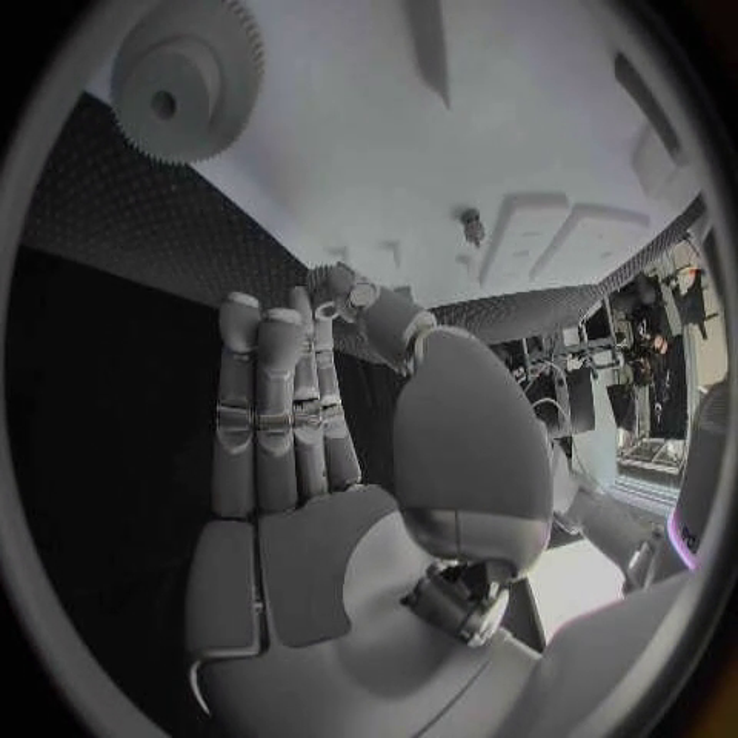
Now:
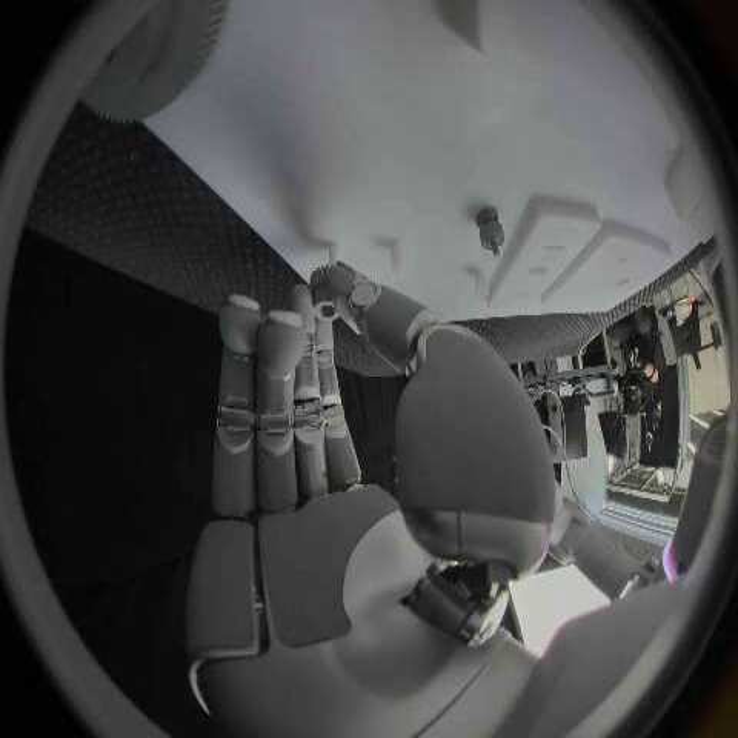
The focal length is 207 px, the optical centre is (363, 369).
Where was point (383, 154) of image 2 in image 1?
[383, 181]
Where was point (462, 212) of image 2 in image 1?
[447, 216]
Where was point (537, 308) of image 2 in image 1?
[527, 285]
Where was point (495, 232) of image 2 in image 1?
[477, 230]
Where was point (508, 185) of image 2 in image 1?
[483, 191]
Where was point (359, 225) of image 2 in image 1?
[365, 233]
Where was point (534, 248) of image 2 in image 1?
[513, 236]
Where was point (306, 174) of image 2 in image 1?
[324, 200]
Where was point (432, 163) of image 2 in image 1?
[421, 183]
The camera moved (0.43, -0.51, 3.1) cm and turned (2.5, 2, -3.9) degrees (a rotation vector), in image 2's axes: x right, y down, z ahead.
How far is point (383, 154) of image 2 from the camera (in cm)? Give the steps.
Same point in image 1: (383, 181)
Lens distortion: too large to triangulate
Depth ≈ 7.0 cm
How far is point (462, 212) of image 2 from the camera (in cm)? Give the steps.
Same point in image 1: (447, 216)
Lens distortion: too large to triangulate
Depth ≈ 9.6 cm
